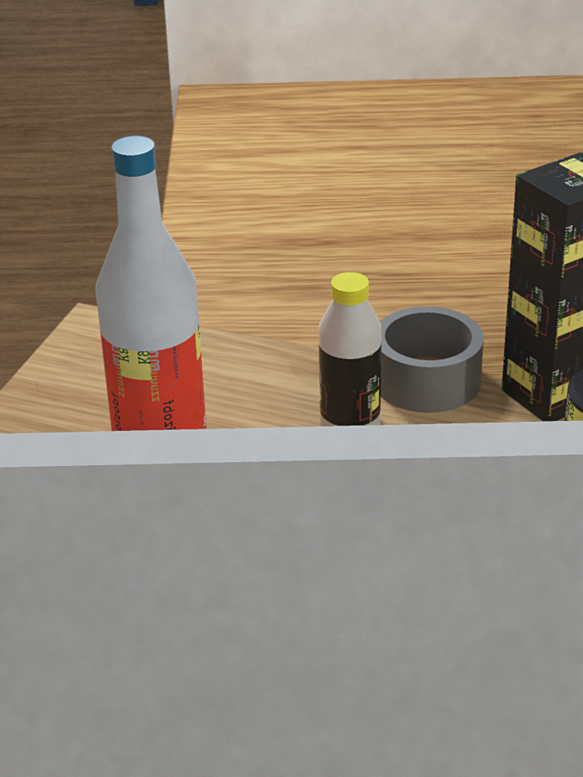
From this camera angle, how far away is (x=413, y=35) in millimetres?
1862

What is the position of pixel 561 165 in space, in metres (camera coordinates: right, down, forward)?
(0.218, -0.180, 1.239)

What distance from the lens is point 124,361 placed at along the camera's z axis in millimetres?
1159

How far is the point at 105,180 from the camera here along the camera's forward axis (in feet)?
11.863

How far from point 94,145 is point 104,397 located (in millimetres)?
2507

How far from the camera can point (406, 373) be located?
4.303 ft

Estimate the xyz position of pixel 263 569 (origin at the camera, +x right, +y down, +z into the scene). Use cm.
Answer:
(-1.1, 6.8, 57.8)

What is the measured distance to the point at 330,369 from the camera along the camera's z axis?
1.263 metres

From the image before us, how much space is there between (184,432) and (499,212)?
1.103 metres

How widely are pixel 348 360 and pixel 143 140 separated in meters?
0.265

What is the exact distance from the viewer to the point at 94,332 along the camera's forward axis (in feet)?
4.741

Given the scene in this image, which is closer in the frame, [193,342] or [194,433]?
[194,433]

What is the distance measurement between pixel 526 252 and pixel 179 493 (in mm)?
749

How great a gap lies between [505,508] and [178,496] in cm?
12.0

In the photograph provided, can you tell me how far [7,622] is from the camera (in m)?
0.594

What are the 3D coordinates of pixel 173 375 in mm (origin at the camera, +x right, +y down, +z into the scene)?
(-90, -10, 1167)

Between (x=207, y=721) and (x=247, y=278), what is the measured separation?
92.5cm

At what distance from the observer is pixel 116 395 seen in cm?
118.6

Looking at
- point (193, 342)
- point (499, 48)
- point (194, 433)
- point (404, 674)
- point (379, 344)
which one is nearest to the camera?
point (194, 433)

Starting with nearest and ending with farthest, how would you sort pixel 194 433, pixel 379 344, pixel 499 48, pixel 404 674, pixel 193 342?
pixel 194 433
pixel 404 674
pixel 193 342
pixel 379 344
pixel 499 48

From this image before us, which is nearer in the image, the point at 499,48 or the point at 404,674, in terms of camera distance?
the point at 404,674

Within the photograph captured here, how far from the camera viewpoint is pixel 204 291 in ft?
4.925
